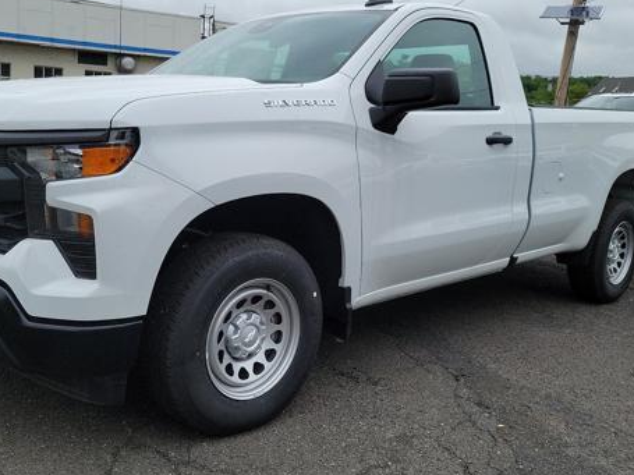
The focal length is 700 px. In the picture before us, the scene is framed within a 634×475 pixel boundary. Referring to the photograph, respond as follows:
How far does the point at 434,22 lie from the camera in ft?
13.1

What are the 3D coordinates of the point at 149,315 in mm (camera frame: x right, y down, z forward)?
(-664, 309, 2773)

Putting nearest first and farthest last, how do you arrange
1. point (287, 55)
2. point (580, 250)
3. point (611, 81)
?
point (287, 55) → point (580, 250) → point (611, 81)

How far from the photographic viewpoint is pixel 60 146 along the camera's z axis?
97.1 inches

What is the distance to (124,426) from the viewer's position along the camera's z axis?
3090mm

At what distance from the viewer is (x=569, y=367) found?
429 cm

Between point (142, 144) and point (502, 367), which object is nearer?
point (142, 144)

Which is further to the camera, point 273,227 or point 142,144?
point 273,227

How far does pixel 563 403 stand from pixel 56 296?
263 centimetres

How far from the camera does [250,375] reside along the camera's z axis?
316cm

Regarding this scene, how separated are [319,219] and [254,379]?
2.61 ft

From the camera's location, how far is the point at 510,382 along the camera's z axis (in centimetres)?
398

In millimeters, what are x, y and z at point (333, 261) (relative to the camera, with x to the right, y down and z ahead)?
(80, 114, 3419)

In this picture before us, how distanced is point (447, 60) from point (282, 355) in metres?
2.01

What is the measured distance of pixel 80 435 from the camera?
9.80 ft

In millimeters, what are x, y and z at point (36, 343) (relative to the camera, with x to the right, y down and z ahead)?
(-1000, 378, 2478)

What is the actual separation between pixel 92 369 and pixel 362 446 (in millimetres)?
1226

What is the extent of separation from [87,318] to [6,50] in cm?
2828

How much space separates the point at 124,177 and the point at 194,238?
0.63 meters

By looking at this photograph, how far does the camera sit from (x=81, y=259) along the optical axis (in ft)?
8.15

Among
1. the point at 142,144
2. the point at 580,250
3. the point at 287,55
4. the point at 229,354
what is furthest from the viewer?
the point at 580,250

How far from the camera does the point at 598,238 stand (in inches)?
213

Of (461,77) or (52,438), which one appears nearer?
(52,438)
